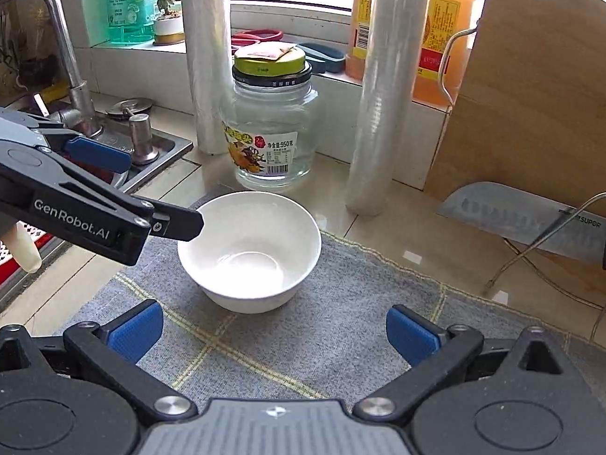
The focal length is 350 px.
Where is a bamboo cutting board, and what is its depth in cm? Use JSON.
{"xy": [555, 114], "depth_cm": 21.5}
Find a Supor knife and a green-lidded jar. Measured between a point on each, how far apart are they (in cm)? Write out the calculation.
Supor knife: pixel (503, 210), depth ≈ 26.3 cm
Green-lidded jar: pixel (270, 114), depth ≈ 33.0 cm
Gap in the image plane ≈ 23.1 cm
Depth gap = 33.0 − 26.3 = 6.7 cm
Distance = √(gap in the image plane² + depth gap²) = √(23.1² + 6.7²) = 24.1 cm
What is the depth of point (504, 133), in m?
0.249
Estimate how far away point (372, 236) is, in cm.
34.5
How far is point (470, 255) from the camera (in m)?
0.323
